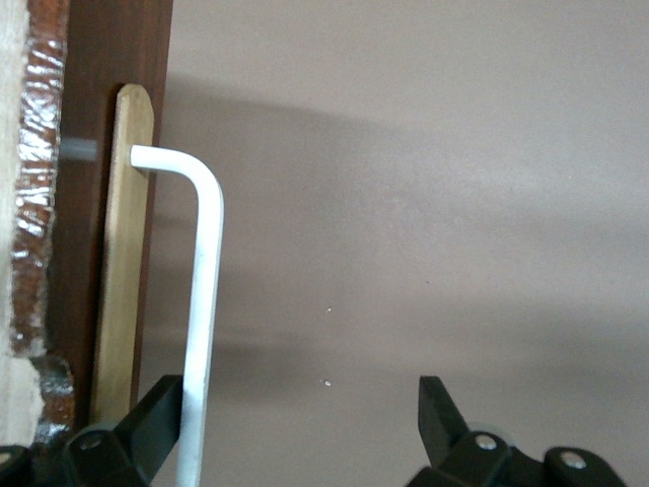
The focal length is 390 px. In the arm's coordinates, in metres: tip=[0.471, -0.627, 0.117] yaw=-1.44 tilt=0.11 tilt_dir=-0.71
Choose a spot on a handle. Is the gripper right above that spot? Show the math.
Handle: pixel (201, 304)
Going straight down, the gripper lands at: (299, 330)
Offset right in the picture ~ -0.035 m
Offset up in the picture ~ 0.044 m
Picture right, in the arm's axes = (cos(yaw), sin(yaw)) = (cos(-1.44), sin(-1.44)) = (0.130, -0.991)
Picture up, in the arm's axes = (-sin(yaw), cos(yaw)) = (0.991, 0.130)
Move = offset right * picture right + offset up * picture up = -0.035 * (0.130, -0.991) + 0.044 * (0.991, 0.130) = (0.039, 0.040) m
New position = tip + move = (0.471, -0.627) + (0.039, 0.040) = (0.510, -0.587) m
Distance to move = sqrt(0.039**2 + 0.040**2) = 0.056 m
Lined up (within 0.02 m)? 0.056 >= 0.02, so no
